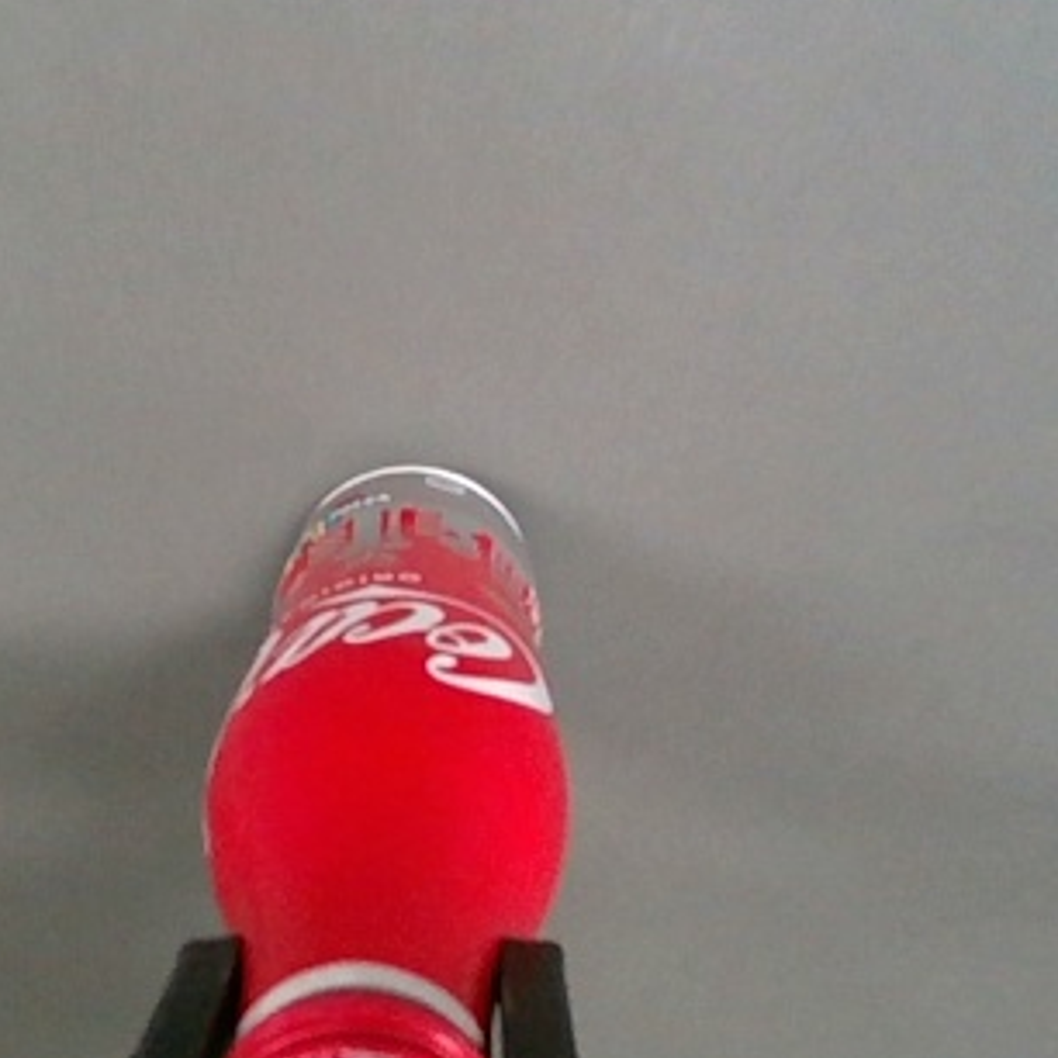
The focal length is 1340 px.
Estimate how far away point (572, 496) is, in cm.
29.2
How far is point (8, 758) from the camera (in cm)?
30.4
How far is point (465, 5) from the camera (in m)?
0.265
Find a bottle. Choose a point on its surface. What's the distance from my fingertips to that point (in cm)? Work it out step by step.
Where the fingertips would meet: at (353, 1016), depth ≈ 15.5 cm
Bottle: at (378, 796), depth ≈ 15.7 cm
Forward = object depth - fingertip depth = 15.7 - 15.5 = 0.2 cm
Right of the fingertips ≈ 0.3 cm
Down from the fingertips ≈ -2.5 cm
Distance = √(forward² + right² + down²) = √(0.2² + 0.3² + (-2.5)²) = 2.5 cm
